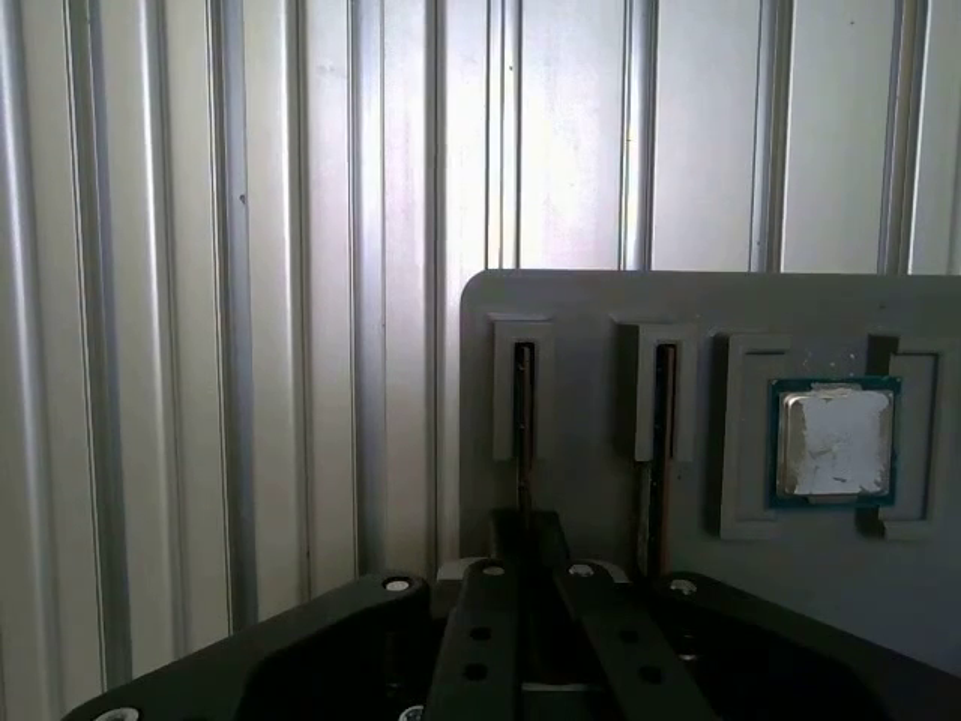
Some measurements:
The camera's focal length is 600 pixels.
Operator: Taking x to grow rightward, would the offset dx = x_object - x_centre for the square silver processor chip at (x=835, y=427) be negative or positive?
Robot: Positive.
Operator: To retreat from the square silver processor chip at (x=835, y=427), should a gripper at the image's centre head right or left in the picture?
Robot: Left.
